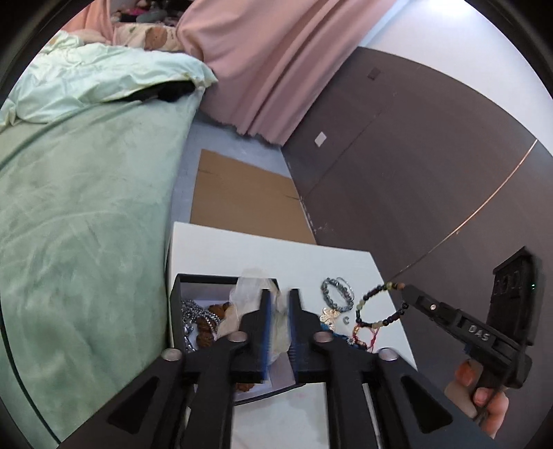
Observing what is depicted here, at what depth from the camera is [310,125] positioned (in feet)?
4.657

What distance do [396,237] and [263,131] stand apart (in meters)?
1.276

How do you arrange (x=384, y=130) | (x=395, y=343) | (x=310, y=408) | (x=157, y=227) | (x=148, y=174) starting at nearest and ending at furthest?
1. (x=310, y=408)
2. (x=157, y=227)
3. (x=148, y=174)
4. (x=395, y=343)
5. (x=384, y=130)

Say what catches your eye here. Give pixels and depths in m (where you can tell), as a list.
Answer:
- silver chain [194,311]
- dark wardrobe wall [415,155]: 0.720 m
- white table [242,242]: 0.305 m
- green cover [86,225]
- open black box [176,297]: 0.156 m
- clear plastic pouch [254,287]

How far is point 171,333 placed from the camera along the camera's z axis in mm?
184

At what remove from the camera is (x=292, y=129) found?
1531mm

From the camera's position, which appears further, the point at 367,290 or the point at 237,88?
the point at 237,88

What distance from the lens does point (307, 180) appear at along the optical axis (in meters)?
1.352

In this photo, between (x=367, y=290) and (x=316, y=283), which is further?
(x=367, y=290)

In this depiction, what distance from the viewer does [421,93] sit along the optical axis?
0.663 meters

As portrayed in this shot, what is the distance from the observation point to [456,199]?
1.826 ft

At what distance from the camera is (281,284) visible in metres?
0.299

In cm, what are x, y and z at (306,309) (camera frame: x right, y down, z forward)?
(4.1, 10.0, 29.4)

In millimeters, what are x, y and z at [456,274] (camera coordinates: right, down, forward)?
(606, 116, 529)

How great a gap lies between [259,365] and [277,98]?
5.275ft

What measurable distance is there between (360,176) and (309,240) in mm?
440

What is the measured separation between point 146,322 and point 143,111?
0.491m

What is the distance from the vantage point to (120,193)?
0.759ft
